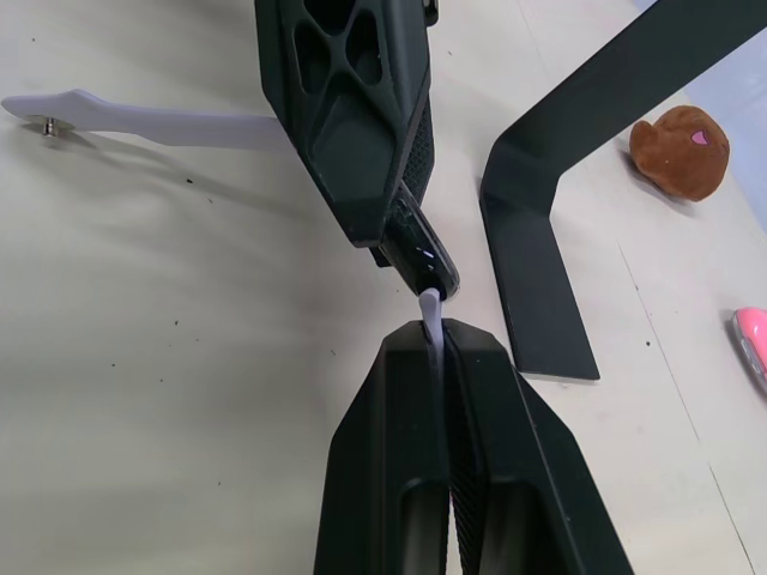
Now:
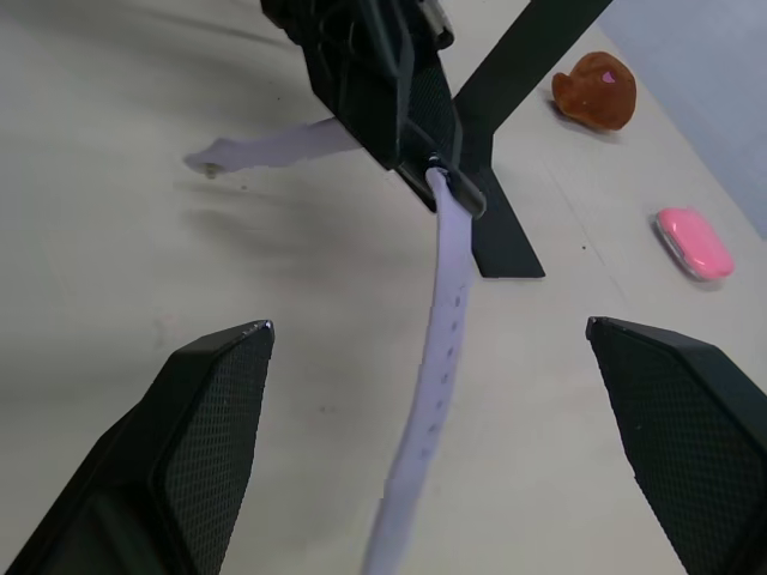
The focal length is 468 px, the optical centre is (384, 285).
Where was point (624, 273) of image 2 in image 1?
[693, 386]
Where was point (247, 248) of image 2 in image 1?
[166, 283]
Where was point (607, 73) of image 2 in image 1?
[699, 132]
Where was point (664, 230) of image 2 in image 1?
[742, 333]
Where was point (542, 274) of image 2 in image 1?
[596, 376]
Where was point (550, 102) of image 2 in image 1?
[624, 154]
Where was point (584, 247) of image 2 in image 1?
[648, 343]
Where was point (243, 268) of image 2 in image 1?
[149, 316]
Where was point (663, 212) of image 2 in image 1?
[743, 311]
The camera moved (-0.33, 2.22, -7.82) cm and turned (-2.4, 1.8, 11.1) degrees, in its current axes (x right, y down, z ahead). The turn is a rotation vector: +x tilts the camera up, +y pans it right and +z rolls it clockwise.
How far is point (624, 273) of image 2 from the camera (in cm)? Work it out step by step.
Match in image 1: (693, 386)
Lens distortion: small
With the camera's turn undone = (693, 386) rotated by (2.4, -1.8, -11.1) degrees = (682, 306)
Disparity in x = 682 − 624 = 58 px
Pixels from centre = 682 − 384 = 298 px
Depth = (focal length × move right − pixels from centre × move ahead) ÷ disparity = (468 × (-0.33) − 298 × (-7.82)) ÷ 58 = (-154.44 − (-2330.36)) ÷ 58 = 2175.92 ÷ 58 = 37.5 cm
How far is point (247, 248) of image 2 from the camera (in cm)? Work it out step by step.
Match in image 1: (166, 283)
Lens distortion: small
With the camera's turn undone = (166, 283) rotated by (2.4, -1.8, -11.1) degrees = (150, 307)
Disparity in x = 150 − 247 = -97 px
Pixels from centre = 150 − 384 = -234 px
Depth = (focal length × move right − pixels from centre × move ahead) ÷ disparity = (468 × (-0.33) − (-234) × (-7.82)) ÷ (-97) = (-154.44 − 1829.88) ÷ (-97) = -1984.32 ÷ (-97) = 20.5 cm
